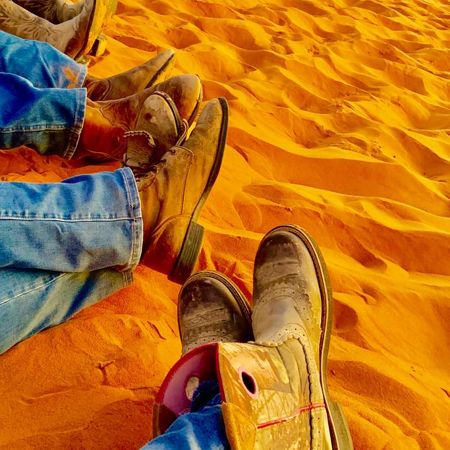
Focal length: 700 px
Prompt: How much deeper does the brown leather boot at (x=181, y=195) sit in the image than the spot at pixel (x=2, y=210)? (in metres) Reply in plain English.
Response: Depth difference is 0.173 m.

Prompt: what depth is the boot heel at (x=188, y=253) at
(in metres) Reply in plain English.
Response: Roughly 1.024 m.

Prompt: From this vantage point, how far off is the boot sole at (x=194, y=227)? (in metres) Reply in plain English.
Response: 1.043 m or so.

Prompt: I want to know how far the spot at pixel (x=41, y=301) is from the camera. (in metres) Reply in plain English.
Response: Roughly 0.892 m.

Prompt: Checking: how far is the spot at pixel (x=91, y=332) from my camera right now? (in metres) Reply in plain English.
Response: 0.959 m or so.

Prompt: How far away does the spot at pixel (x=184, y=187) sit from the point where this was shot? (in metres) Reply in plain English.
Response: Looks like 1.054 m.

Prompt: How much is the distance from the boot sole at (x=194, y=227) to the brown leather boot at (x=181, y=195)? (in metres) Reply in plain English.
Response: ~0.052 m

